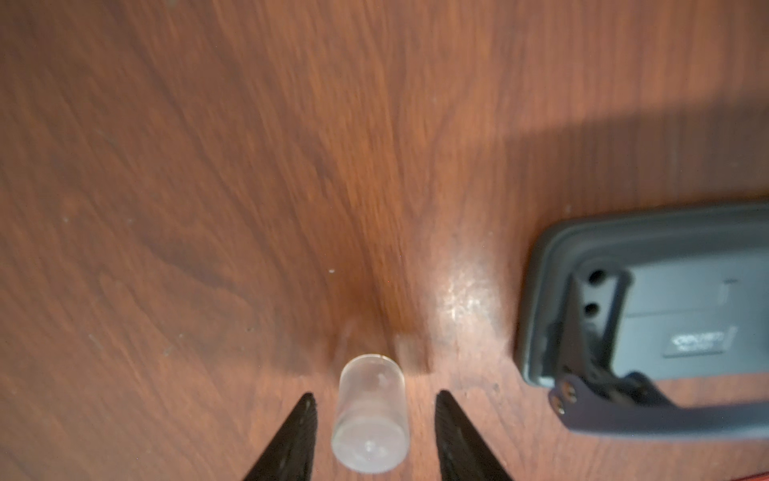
1. Would moving the grey-blue hole punch left or right bring it to the horizontal centre of the image?
left
2. In which vertical direction within the image would the gripper move away from the grey-blue hole punch?
down
3. Imagine someone sliding the grey-blue hole punch over to the translucent cap seen at (x=370, y=415). Right or left, in the image?
left
